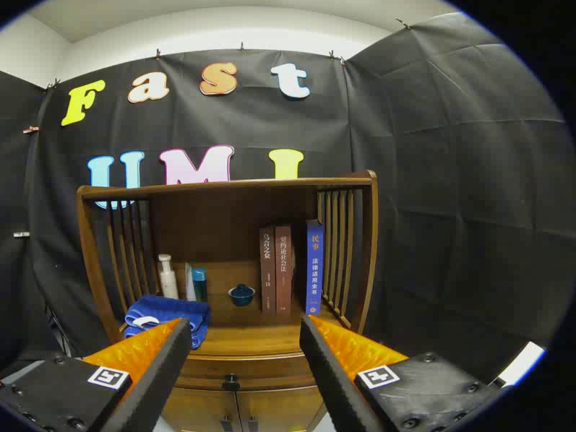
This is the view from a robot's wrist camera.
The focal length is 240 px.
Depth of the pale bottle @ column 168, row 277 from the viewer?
56 centimeters
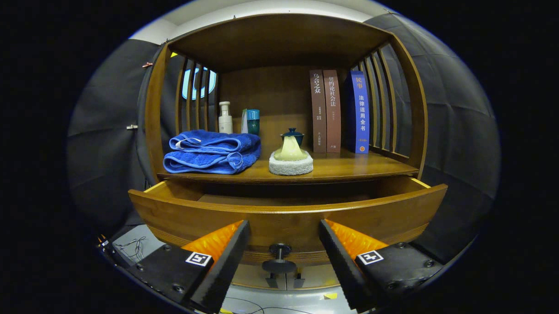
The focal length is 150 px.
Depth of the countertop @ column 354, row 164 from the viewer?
26 centimeters
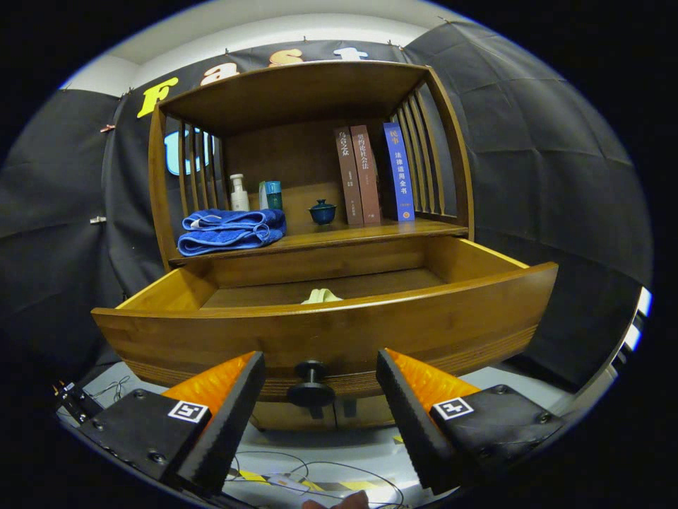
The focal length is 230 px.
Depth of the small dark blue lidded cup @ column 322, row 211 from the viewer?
54 centimeters
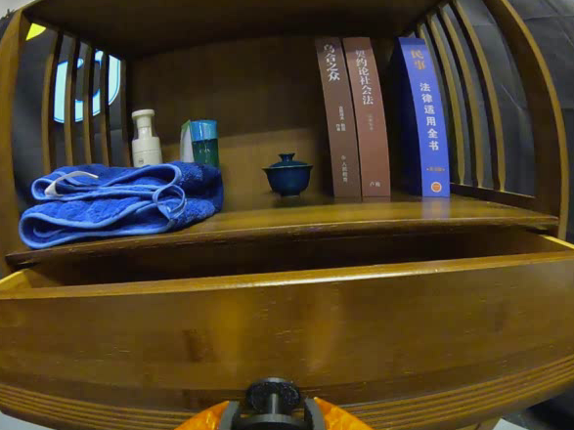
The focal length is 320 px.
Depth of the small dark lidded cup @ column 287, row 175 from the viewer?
44 centimeters
